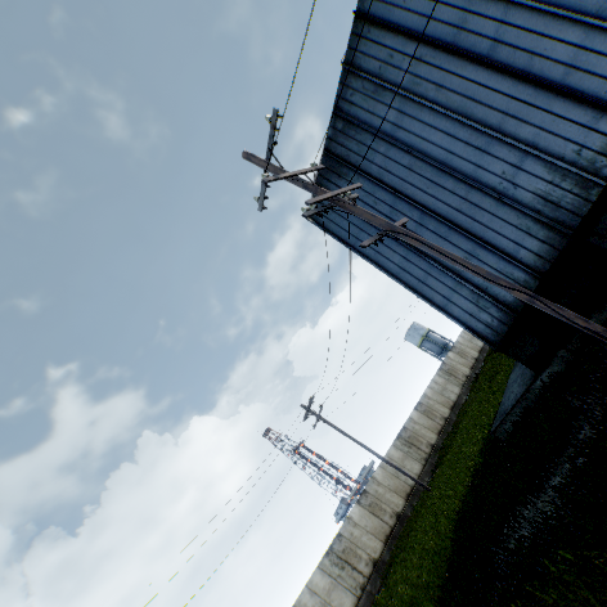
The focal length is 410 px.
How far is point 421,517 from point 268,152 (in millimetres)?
19343

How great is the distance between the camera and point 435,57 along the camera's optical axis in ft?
42.0

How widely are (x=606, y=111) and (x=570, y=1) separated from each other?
2.72 m

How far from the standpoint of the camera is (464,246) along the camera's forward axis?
529 inches

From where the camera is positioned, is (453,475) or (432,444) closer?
(453,475)

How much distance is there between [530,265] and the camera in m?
12.0

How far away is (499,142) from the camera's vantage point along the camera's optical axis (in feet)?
39.2

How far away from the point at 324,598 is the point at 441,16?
26054mm

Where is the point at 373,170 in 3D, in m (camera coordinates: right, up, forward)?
(2.64, 4.80, 15.38)

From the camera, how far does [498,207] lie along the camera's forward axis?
12.4 metres

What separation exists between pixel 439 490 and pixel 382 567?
727 centimetres

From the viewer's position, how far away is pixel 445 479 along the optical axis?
19566 mm

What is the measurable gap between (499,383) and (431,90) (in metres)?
15.9

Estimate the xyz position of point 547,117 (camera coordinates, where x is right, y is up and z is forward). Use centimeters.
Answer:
(656, 494, 1092)

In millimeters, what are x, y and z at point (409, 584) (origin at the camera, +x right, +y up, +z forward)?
(3743, -9894, 13307)

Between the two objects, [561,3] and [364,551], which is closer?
[561,3]

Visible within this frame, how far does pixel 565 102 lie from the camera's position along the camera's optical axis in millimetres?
10549

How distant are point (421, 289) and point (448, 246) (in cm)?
197

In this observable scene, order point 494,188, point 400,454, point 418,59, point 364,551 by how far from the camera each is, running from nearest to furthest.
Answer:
point 494,188, point 418,59, point 364,551, point 400,454

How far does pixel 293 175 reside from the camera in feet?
31.3

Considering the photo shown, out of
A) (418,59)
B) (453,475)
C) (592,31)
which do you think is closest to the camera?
(592,31)

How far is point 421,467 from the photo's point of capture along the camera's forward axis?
29.3 meters

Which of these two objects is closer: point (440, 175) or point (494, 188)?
point (494, 188)
